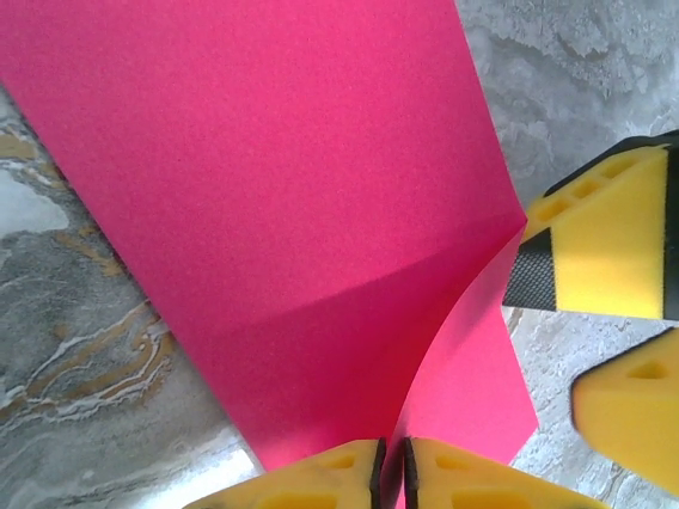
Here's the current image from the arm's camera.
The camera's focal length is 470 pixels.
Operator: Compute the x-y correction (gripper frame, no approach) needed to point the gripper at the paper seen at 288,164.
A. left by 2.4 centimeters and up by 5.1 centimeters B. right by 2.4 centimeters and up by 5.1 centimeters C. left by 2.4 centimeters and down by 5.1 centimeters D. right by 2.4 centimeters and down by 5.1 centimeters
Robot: A
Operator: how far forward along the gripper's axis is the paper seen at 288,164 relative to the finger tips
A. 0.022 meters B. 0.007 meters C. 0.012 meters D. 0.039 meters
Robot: D
